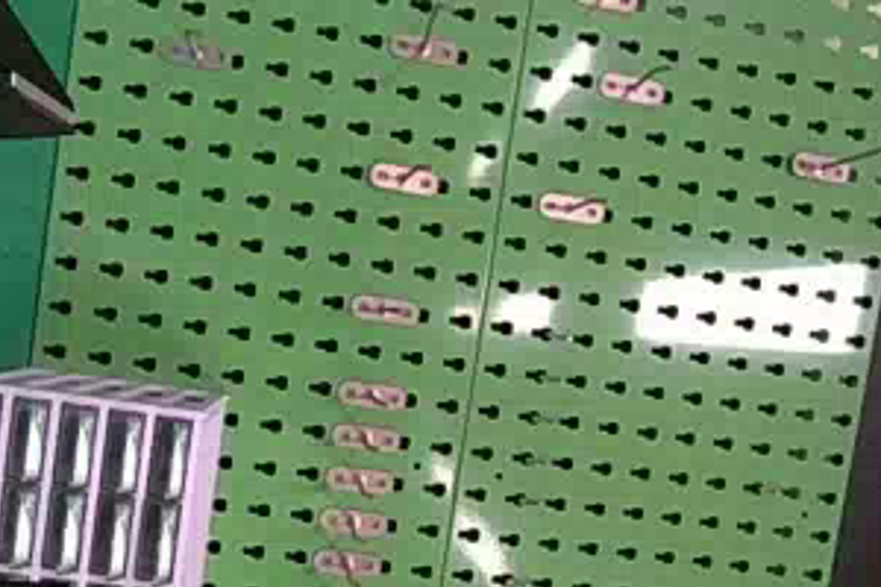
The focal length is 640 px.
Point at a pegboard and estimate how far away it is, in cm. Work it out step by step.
Position in the image: (612, 388)
Edges: (39, 352), (867, 352)
Size in the image = 867 - 39 = 828 px
Real size ≈ 98.7 cm
Depth = focal length · real size / size in the image = 640 · 98.7 / 828 = 76.3 cm
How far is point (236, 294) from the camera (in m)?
0.713
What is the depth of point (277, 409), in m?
0.725
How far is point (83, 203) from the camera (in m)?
0.695
